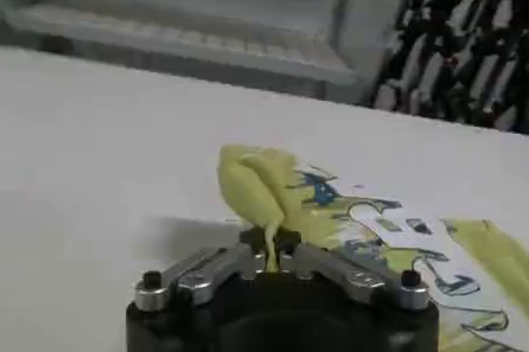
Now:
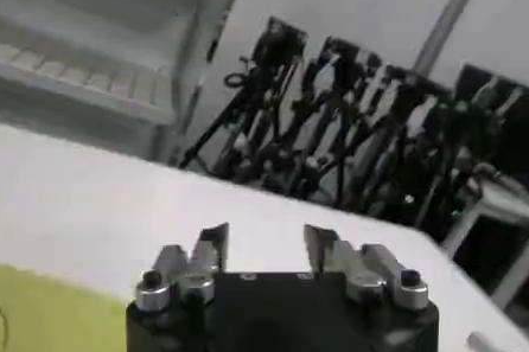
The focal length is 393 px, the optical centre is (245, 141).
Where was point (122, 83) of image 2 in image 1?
[293, 51]
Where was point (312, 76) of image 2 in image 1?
[492, 13]
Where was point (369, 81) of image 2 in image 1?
out of view
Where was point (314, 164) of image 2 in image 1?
[489, 109]
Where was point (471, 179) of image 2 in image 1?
out of view
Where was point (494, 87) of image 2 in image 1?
out of view
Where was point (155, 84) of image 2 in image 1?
[319, 48]
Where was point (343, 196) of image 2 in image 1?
hidden
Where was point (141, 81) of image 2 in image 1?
[306, 47]
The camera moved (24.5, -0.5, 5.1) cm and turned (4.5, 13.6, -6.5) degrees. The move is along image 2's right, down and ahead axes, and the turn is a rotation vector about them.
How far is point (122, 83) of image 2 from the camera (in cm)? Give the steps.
Match in image 1: (293, 51)
Lens distortion: small
Corrected for the turn = (293, 51) rotated by (-4.5, -13.6, 6.5) degrees = (207, 84)
Disparity in x = 207 - 122 = 85 px
Pixels from centre = 207 - 245 = -38 px
Depth = (focal length × move right - pixels from centre × move ahead) / disparity = (393 × 24.5 - (-38) × 5.1) / 85 = (9628.5 - (-193.8)) / 85 = 9822.3 / 85 = 115.6 cm
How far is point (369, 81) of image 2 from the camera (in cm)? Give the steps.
Match in image 1: out of view, so can't triangulate
Depth by eye ≈ 142.0 cm
